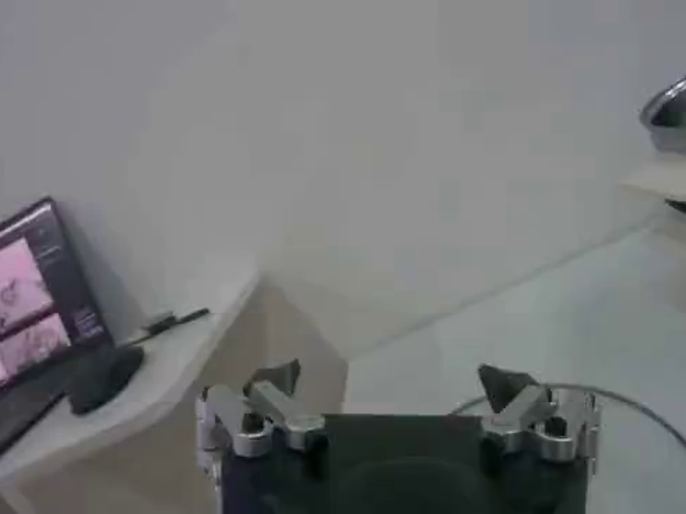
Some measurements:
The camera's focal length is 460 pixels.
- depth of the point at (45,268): 711 mm.
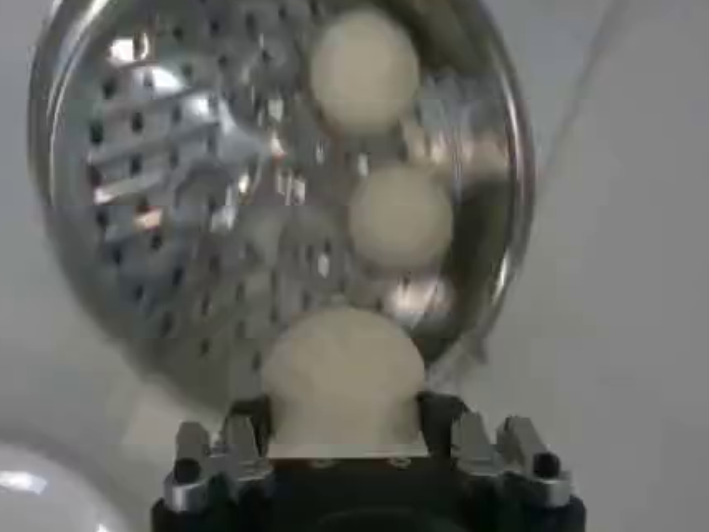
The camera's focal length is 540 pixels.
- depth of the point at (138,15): 314 mm.
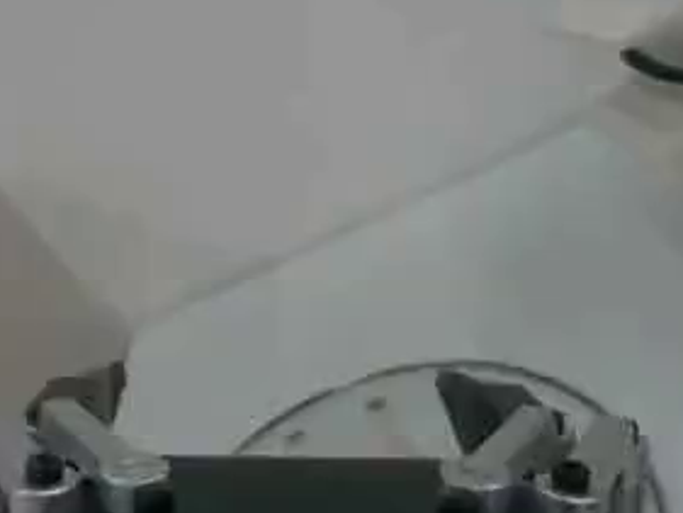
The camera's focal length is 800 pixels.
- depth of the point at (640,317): 499 mm.
